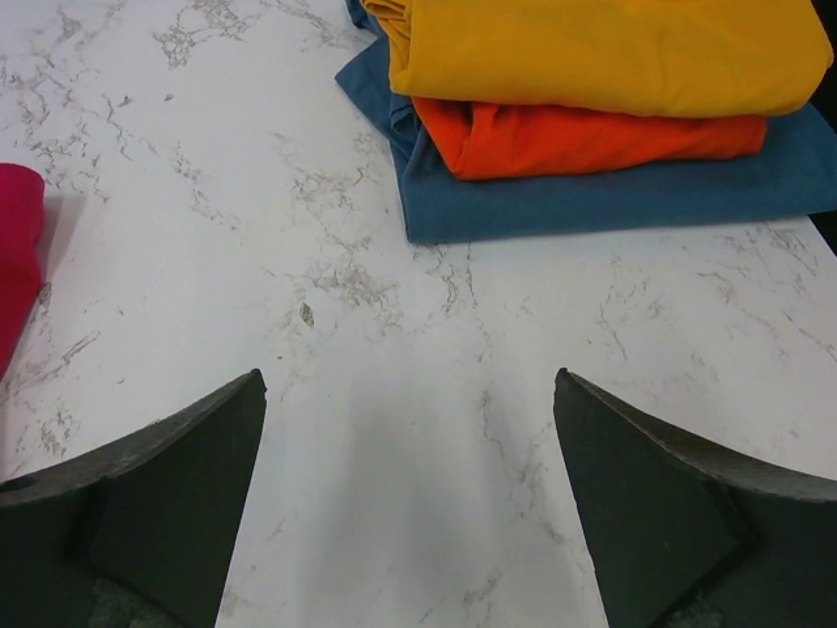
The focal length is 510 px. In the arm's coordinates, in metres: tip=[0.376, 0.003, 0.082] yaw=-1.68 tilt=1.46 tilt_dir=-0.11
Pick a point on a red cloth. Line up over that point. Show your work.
Red cloth: pixel (21, 183)
Where the gripper would land: (407, 462)
Gap right in the image ~ -0.188 m
Gap up in the image ~ 0.125 m
Image right, in the arm's axes = (cos(yaw), sin(yaw)) = (cos(-1.68), sin(-1.68)) = (-0.109, -0.994)
Image up, in the arm's axes = (-sin(yaw), cos(yaw)) = (0.994, -0.109)
Move = gap right * image right + gap up * image up = -0.188 * (-0.109, -0.994) + 0.125 * (0.994, -0.109) = (0.145, 0.173) m
Target = tip + move = (0.376, 0.003) + (0.145, 0.173) = (0.521, 0.176) m
Distance to move = sqrt(0.145**2 + 0.173**2) = 0.226 m
Already lined up (within 0.02 m)? 0.226 >= 0.02, so no
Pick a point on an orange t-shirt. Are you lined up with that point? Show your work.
Orange t-shirt: pixel (484, 140)
Where the gripper would land: (407, 462)
Gap right in the image ~ 0.035 m
Gap up in the image ~ 0.131 m
Image right, in the arm's axes = (cos(yaw), sin(yaw)) = (cos(-1.68), sin(-1.68)) = (-0.109, -0.994)
Image up, in the arm's axes = (-sin(yaw), cos(yaw)) = (0.994, -0.109)
Move = gap right * image right + gap up * image up = 0.035 * (-0.109, -0.994) + 0.131 * (0.994, -0.109) = (0.126, -0.049) m
Target = tip + move = (0.376, 0.003) + (0.126, -0.049) = (0.502, -0.046) m
Distance to move = sqrt(0.126**2 + (-0.049)**2) = 0.135 m
Lined up (within 0.02 m)? 0.135 >= 0.02, so no
